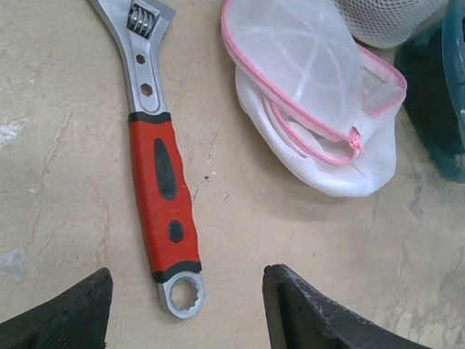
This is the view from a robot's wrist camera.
the red handle at (164, 202) approach depth from the jaw tips - 89 mm
jaw tip to the metal wrench at (137, 16) distance - 192 mm
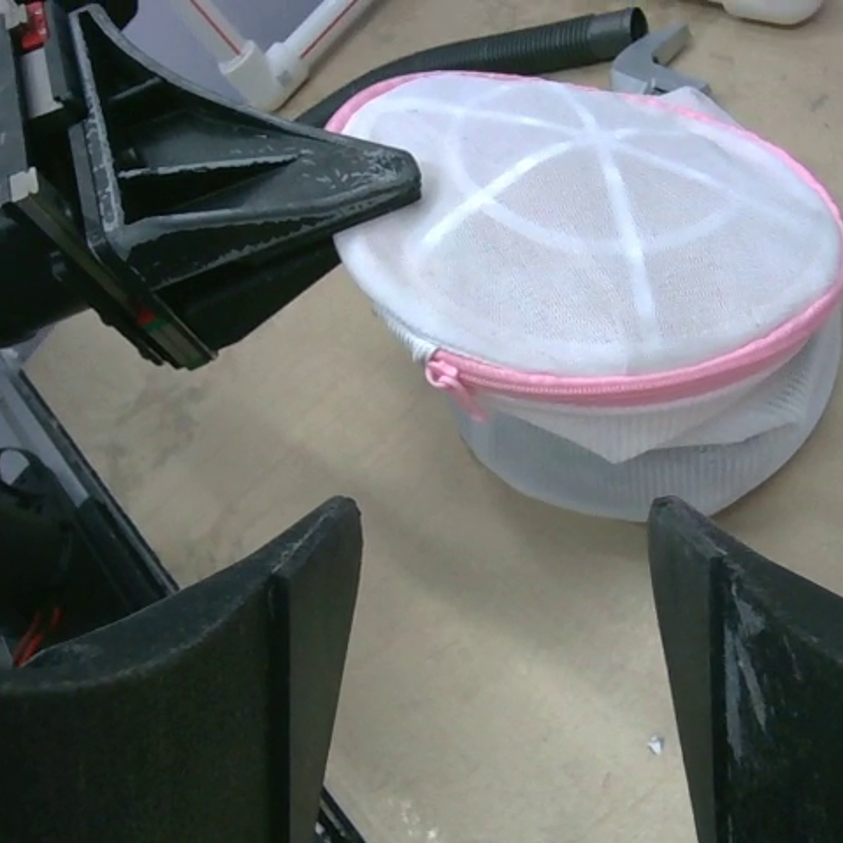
the hose at (536, 51) approach depth from the jaw tips - 369 mm
jaw tip to the laundry bag at (603, 280) distance - 81 mm
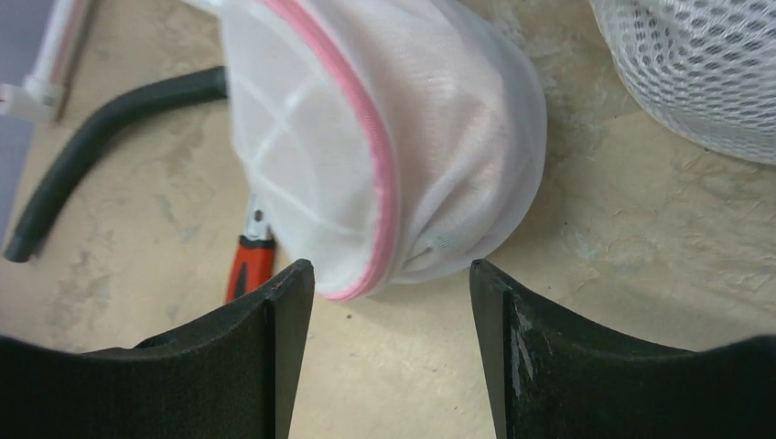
the hose at (198, 87) approach depth from the jaw tips - 203 mm
jaw tip to the laundry bag at (386, 96) distance - 62 mm
